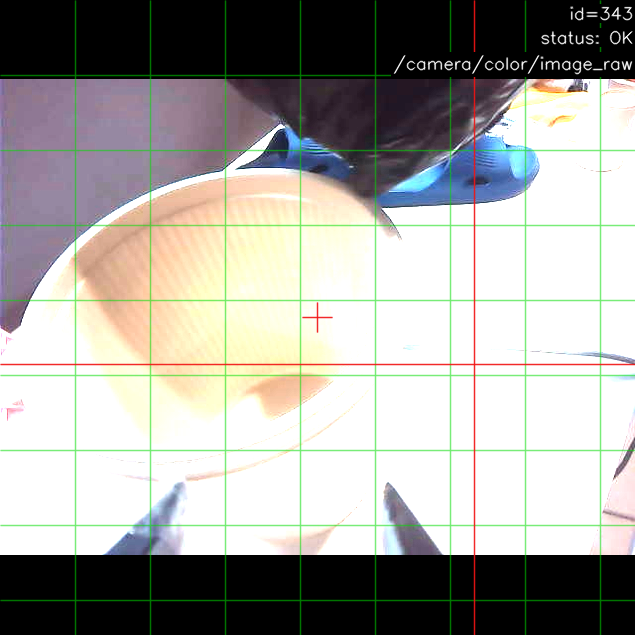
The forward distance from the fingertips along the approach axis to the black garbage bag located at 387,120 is 22.5 cm.
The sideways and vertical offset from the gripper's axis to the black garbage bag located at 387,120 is 4.3 cm right and 5.2 cm up.
